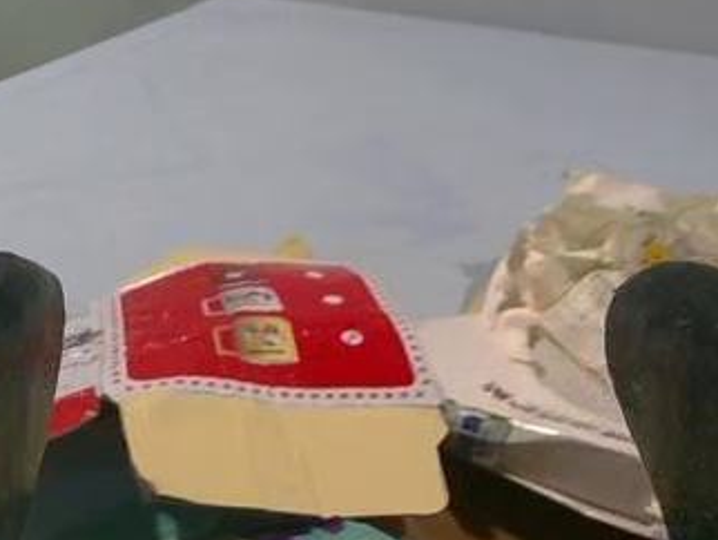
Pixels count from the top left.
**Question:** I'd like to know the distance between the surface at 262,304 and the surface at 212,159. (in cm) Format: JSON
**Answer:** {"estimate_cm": 20.2}

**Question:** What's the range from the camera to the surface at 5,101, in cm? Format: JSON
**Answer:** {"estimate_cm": 48.5}

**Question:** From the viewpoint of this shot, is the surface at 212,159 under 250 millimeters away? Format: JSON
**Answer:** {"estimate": false}

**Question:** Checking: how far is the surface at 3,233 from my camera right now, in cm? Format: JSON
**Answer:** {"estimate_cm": 34.6}

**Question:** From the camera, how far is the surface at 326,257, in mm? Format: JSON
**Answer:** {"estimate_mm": 353}

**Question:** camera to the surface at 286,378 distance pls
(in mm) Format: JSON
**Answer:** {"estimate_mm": 220}

